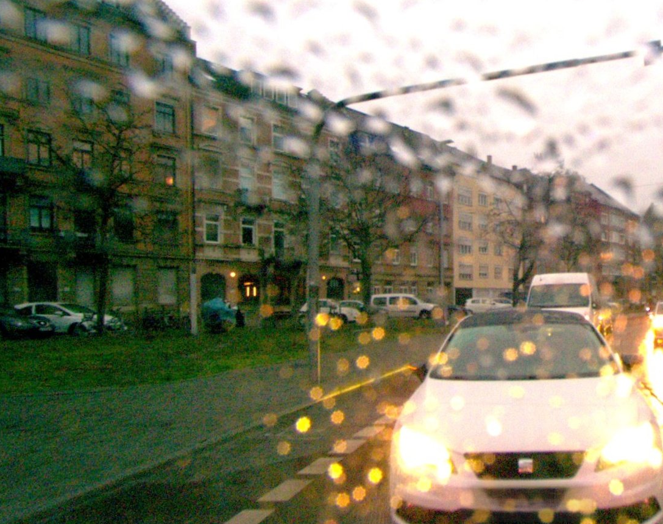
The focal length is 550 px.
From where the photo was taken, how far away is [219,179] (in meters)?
43.0

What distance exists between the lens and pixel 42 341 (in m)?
23.2

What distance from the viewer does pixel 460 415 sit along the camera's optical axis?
3602mm

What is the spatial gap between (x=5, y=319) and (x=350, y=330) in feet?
40.0

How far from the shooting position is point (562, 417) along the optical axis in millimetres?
3286

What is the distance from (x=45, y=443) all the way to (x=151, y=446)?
116cm

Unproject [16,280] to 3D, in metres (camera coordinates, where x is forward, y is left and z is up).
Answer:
(35.69, 15.30, -1.21)

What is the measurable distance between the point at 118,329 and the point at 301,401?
14.9 metres

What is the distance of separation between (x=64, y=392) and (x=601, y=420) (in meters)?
10.6

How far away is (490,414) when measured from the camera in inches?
138

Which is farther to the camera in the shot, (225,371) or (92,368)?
(92,368)

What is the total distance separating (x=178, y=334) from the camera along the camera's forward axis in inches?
984

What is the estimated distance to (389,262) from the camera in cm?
5182

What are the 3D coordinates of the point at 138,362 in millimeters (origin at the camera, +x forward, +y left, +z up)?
(16512, 4600, -2666)

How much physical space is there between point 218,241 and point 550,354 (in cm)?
3895

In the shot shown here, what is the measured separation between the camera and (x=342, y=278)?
48.8m

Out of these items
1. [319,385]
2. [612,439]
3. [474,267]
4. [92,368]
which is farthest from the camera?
[474,267]

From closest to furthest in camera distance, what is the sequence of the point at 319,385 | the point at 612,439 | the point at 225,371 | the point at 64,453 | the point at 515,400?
the point at 612,439
the point at 515,400
the point at 64,453
the point at 319,385
the point at 225,371

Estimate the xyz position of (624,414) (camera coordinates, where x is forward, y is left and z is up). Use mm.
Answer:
(3230, -1913, -1001)

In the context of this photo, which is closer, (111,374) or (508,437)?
(508,437)

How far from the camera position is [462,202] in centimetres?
5924

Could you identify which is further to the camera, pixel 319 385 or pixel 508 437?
pixel 319 385

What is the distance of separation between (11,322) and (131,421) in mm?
16233
